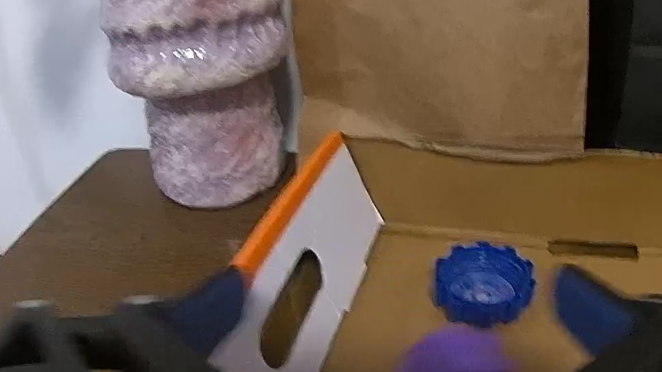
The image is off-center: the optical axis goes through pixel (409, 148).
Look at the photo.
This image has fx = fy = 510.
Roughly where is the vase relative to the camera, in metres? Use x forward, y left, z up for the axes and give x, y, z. (0.287, 0.130, 0.070)
